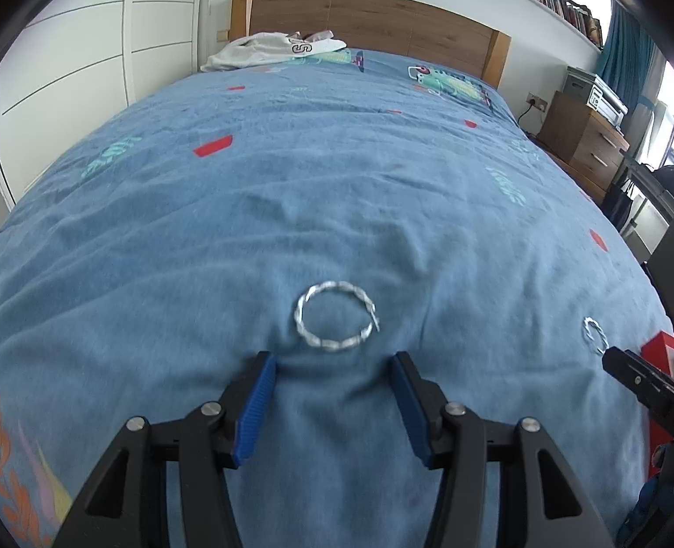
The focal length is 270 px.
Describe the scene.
A bed with a patterned blue cover and a wooden headboard fills most of the view, with a twisted silvery ring lying near the middle. Black gripper fingers with blue pads reach in from the bottom. White paneled doors stand on the left, and a wooden drawer unit with a device on top is by the curtains on the right.
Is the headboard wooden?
Yes, it looks wooden.
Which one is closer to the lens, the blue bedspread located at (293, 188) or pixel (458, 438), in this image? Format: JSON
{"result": "pixel (458, 438)"}
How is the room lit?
Daylight from the right
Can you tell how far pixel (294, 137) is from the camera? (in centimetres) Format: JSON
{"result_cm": 25.5}
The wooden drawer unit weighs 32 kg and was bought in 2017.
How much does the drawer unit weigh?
The drawer unit weighs 32 kg.
